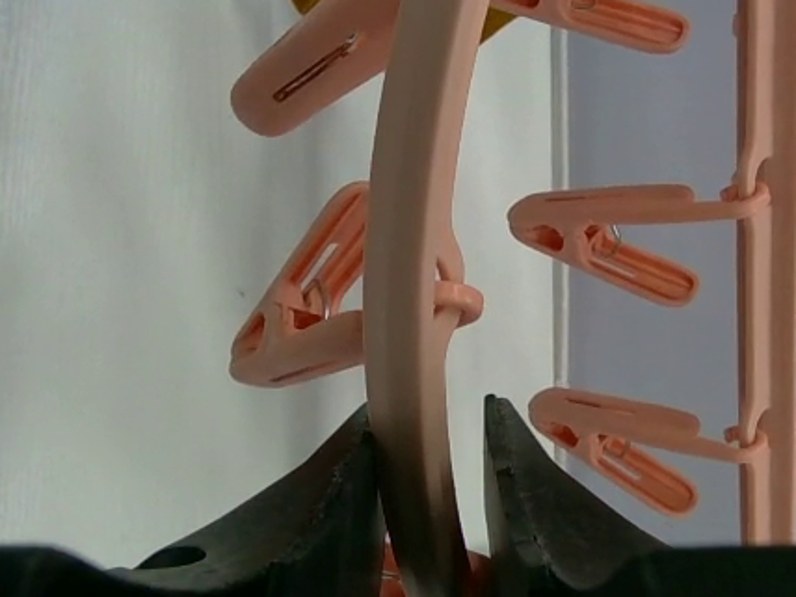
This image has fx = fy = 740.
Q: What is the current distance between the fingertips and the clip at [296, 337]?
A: about 3.2 cm
